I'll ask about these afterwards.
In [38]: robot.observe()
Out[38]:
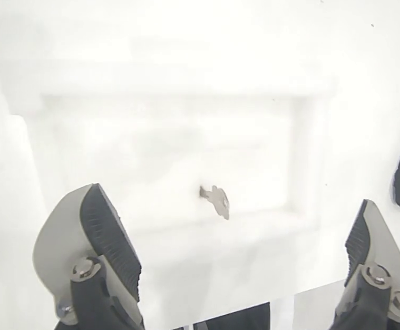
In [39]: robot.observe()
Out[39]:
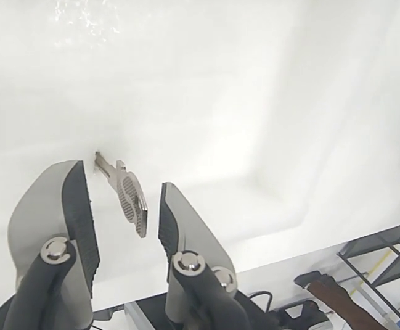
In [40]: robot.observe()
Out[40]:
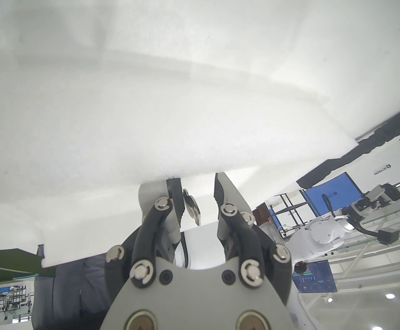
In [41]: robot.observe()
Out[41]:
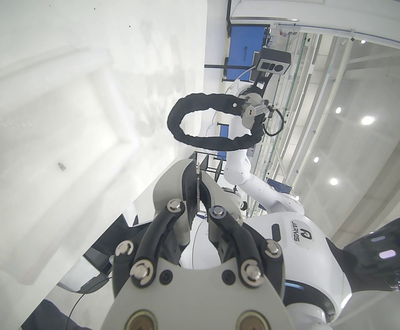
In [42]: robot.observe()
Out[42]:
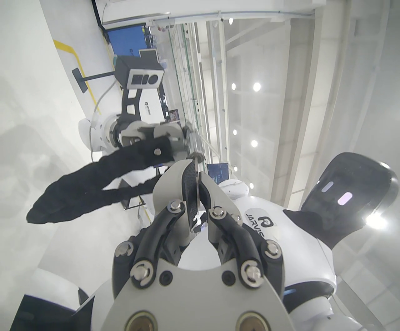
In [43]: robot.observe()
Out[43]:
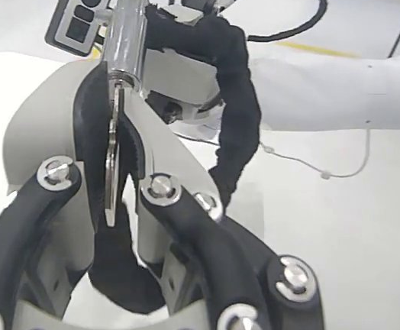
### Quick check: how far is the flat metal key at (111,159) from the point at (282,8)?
354.9 centimeters

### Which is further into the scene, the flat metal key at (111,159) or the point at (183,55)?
the point at (183,55)

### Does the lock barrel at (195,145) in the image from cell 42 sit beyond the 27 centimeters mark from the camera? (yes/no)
no

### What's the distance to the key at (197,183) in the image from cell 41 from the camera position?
11.7 centimeters

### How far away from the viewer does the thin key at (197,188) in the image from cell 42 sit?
11.9 centimeters

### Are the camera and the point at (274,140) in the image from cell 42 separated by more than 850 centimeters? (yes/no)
no

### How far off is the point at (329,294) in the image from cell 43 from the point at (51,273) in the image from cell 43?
142.0 centimeters

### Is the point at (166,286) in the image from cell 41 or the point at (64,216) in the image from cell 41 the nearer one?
the point at (166,286) in the image from cell 41

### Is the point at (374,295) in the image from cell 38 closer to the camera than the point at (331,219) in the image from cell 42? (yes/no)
yes

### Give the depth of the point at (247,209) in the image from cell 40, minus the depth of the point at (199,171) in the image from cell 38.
-14.6 centimeters

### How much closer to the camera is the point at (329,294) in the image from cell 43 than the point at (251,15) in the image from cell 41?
167.2 centimeters

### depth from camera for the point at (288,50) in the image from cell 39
16.8 centimeters

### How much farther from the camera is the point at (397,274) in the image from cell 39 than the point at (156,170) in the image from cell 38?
221.0 centimeters

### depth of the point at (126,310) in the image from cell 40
4.9 centimeters

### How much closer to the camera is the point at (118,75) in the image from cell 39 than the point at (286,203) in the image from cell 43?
150.6 centimeters

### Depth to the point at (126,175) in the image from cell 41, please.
34.0 centimeters

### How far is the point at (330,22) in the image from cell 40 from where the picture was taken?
6.9 centimeters

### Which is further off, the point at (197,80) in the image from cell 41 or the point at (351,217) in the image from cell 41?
the point at (351,217) in the image from cell 41

